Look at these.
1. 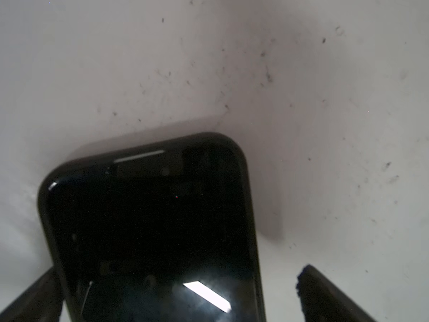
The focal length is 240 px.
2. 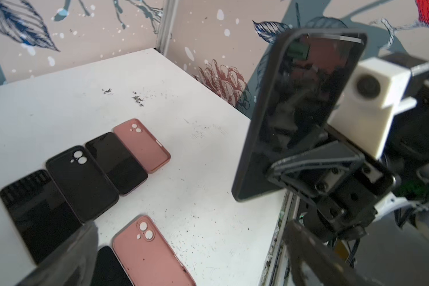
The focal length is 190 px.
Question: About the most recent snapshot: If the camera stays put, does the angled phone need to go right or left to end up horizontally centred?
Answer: right

